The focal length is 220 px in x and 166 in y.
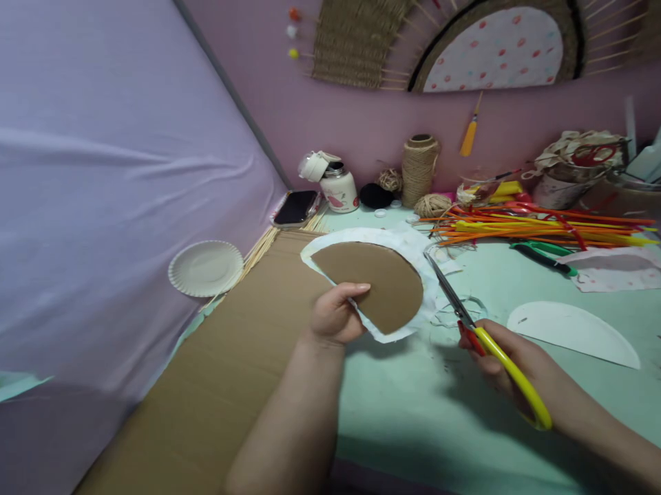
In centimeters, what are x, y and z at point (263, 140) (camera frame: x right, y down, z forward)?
(-14.9, -32.3, 51.6)

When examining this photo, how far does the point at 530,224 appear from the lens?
348 millimetres

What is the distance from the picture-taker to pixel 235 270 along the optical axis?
1.574 feet

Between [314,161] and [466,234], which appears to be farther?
[314,161]

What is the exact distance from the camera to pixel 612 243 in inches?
12.21

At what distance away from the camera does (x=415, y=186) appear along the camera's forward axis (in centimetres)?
45.3

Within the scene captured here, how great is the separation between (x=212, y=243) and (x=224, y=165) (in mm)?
196

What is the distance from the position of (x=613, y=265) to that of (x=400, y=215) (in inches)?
14.74

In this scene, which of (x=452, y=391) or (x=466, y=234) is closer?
(x=452, y=391)

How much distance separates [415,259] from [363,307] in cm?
9.3

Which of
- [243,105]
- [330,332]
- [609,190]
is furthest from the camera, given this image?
[243,105]

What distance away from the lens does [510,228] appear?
1.183 feet

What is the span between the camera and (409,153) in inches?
15.54

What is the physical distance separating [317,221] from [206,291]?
0.309 metres

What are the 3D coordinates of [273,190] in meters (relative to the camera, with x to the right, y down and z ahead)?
(-0.142, -0.197, 0.585)

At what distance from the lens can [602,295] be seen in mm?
279

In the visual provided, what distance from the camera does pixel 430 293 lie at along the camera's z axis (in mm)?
211

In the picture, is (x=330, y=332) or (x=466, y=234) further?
(x=466, y=234)

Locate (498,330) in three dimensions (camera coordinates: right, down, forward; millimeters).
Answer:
(167, 109, 196)

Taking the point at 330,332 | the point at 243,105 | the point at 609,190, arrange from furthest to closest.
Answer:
the point at 243,105 → the point at 609,190 → the point at 330,332

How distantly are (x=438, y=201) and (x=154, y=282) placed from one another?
20.78 inches

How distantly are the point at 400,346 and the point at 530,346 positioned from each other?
0.167 meters

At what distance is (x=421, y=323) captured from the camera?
0.719ft
